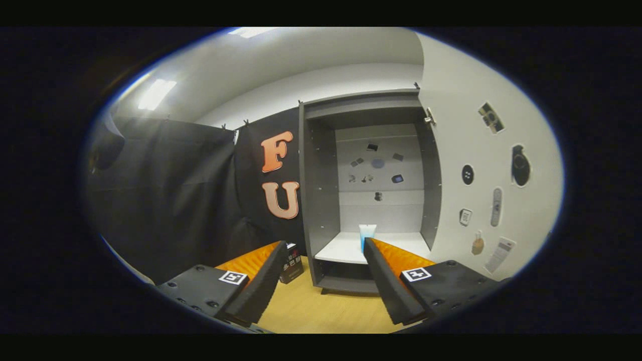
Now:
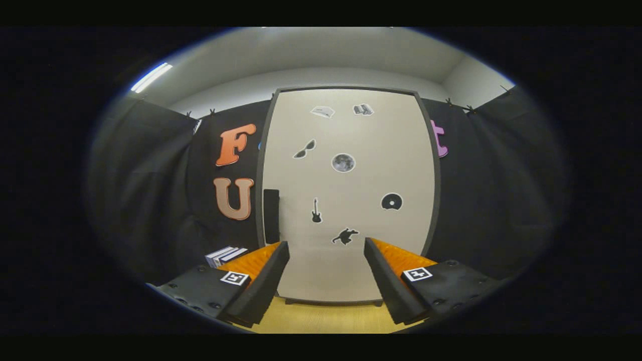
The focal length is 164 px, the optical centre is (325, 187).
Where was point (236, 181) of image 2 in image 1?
[283, 185]
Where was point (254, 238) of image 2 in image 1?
[301, 234]
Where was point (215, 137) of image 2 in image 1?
[256, 146]
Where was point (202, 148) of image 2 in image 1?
[246, 157]
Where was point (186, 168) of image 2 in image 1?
[232, 177]
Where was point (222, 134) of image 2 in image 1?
[263, 143]
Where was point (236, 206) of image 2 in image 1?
[285, 207]
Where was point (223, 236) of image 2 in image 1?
[273, 234]
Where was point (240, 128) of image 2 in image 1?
[278, 136]
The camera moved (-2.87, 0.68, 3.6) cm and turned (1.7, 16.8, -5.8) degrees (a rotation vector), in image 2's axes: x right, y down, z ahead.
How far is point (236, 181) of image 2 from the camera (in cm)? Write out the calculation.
In image 1: (283, 185)
Lens distortion: too large to triangulate
Depth by eye ~ 88.5 cm
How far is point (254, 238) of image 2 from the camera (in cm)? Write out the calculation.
In image 1: (301, 234)
Lens distortion: too large to triangulate
Depth by eye ~ 86.7 cm
